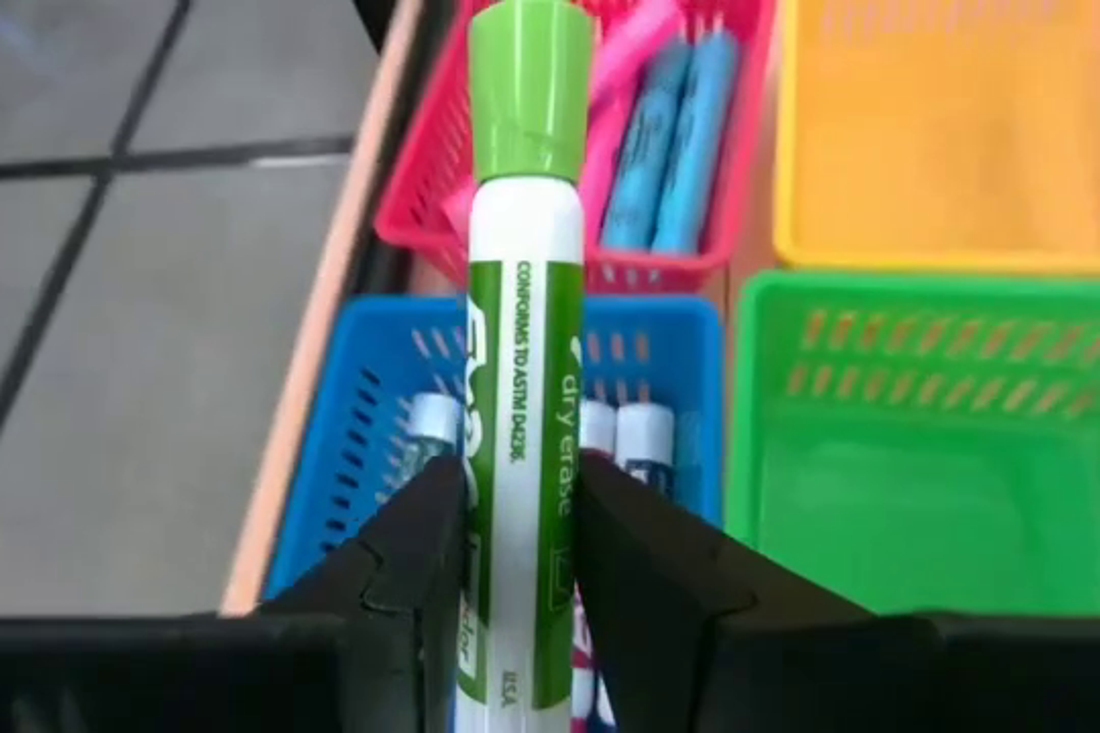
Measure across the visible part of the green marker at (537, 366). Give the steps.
True size ≈ 1.6 cm
Opposite edges: (467, 365), (579, 368)
Apparent size = √((579 − 467)² + (368 − 365)²) = 112 px
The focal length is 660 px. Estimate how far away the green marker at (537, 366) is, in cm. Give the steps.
Distance from the camera = focal length × true size / apparent size = 660 × 1.6 / 112 = 9.4 cm
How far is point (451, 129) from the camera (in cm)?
26.1
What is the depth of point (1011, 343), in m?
0.167
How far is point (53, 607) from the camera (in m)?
1.191
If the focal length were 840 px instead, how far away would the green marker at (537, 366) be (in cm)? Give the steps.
Distance from the camera = focal length × true size / apparent size = 840 × 1.6 / 112 = 12.0 cm
